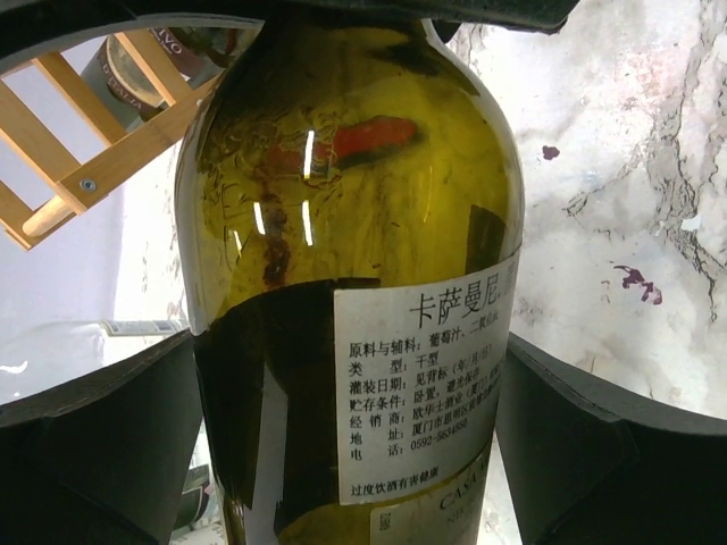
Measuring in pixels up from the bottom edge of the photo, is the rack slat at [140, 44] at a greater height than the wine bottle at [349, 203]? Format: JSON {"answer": "yes"}
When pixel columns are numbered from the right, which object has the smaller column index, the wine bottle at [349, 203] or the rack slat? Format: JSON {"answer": "the wine bottle"}
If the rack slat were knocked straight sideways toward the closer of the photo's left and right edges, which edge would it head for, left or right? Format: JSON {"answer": "left"}
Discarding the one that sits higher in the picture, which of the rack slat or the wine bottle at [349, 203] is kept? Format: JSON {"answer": "the wine bottle"}
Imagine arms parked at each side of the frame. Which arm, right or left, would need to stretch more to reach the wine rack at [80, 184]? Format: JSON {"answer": "right"}
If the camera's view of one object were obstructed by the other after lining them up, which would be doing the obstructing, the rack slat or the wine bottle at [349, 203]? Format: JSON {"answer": "the wine bottle"}
